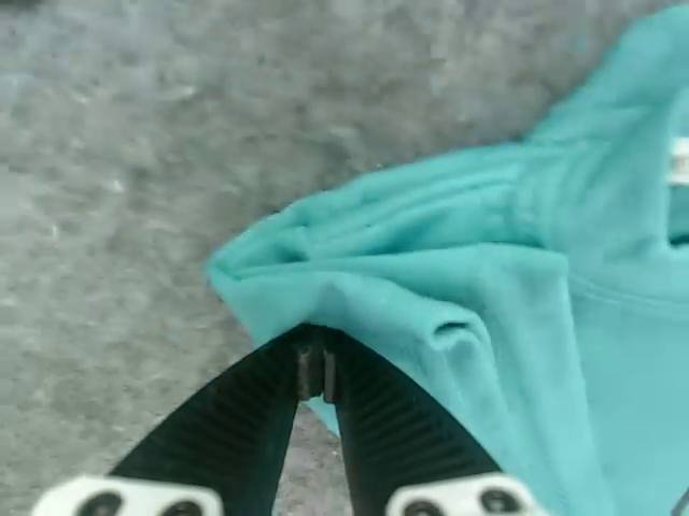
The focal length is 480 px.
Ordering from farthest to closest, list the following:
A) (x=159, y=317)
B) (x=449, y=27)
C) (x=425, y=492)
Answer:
(x=159, y=317), (x=449, y=27), (x=425, y=492)

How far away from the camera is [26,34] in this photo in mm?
102

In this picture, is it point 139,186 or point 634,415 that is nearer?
point 139,186

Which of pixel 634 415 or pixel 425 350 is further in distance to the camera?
pixel 634 415

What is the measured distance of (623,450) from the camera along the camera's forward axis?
0.152 m

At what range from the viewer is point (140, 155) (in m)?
0.113

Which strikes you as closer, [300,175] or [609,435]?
[300,175]

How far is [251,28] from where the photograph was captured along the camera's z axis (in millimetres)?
101

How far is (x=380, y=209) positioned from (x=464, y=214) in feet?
0.062

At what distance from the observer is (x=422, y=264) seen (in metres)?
0.114

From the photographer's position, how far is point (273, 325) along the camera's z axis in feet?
0.411

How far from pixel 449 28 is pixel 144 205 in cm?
8.1

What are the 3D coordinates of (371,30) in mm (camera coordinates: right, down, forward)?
(4, -47, 101)

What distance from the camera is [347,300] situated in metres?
0.117

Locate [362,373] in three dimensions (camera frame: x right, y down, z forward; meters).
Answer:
(0.002, 0.026, 0.109)

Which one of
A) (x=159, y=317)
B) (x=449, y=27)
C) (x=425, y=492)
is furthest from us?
(x=159, y=317)

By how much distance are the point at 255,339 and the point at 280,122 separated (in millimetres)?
59

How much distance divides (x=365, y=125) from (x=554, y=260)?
0.173 ft

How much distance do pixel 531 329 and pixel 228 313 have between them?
0.079 metres

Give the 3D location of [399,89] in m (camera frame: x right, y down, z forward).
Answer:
(0.010, -0.037, 0.106)

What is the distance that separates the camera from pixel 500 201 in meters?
0.108

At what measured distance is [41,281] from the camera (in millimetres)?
128

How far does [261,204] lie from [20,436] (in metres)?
0.114
